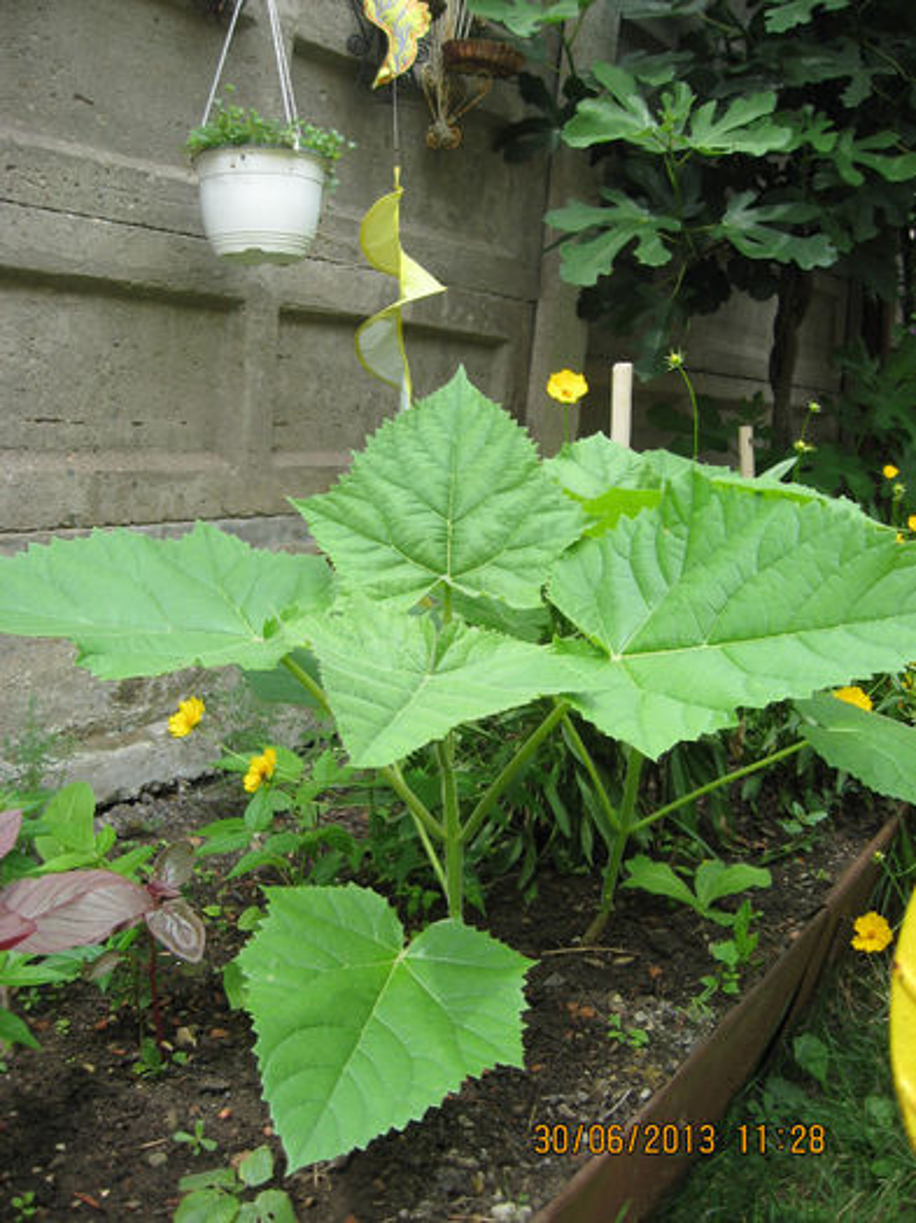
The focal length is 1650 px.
Looking at the hanging white flower pot at <259, 201> and the broad heart-shaped leaf at <371, 1016>, what sits nearer the lens is the broad heart-shaped leaf.
The broad heart-shaped leaf at <371, 1016> is roughly 0.23 m across.
The hanging white flower pot at <259, 201> measures 0.17 m across.
The breadth of the wooden stake at <621, 401> is about 0.03 m.
The camera sees the wooden stake at <621, 401> at a depth of 2.10 m.
